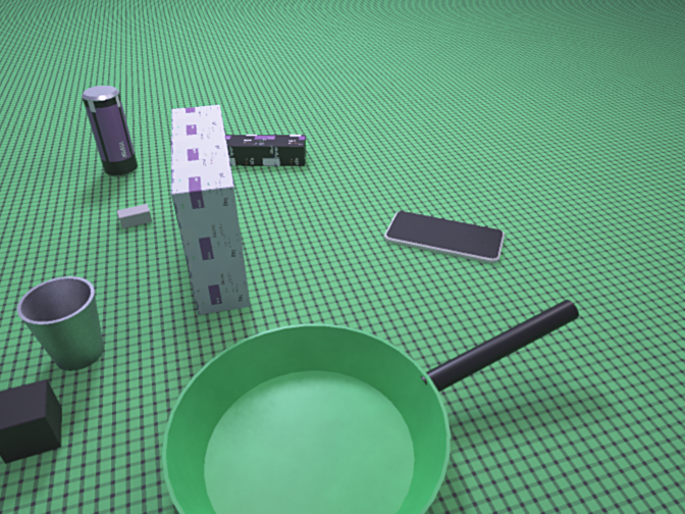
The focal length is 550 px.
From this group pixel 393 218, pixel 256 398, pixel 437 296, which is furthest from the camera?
pixel 393 218

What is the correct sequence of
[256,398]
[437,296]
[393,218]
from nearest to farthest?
[256,398] < [437,296] < [393,218]

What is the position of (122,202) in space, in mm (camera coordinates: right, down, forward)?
(-330, -82, 834)

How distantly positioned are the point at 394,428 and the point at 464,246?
0.989 ft

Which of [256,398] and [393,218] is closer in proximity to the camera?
[256,398]

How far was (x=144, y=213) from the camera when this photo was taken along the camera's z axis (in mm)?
779

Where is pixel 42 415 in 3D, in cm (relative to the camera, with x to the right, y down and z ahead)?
(-25.7, 13.6, 47.7)

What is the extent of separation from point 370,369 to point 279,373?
0.304 ft

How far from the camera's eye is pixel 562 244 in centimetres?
74.7

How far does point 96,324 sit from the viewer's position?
22.28 inches

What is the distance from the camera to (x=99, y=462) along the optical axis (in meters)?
0.491

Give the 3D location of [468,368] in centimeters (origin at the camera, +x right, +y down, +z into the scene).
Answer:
(11.8, 10.4, 51.3)

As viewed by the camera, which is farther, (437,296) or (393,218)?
(393,218)

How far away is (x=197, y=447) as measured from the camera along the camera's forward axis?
0.486m

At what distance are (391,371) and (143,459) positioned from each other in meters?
0.240

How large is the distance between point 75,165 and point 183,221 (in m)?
0.476

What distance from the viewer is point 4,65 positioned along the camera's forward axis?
4.320 feet

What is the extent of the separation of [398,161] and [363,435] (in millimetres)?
545

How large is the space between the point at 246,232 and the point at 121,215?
174 millimetres

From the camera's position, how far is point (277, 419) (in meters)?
0.521

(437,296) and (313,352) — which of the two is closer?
(313,352)

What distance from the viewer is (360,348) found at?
555mm

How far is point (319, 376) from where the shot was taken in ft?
1.842
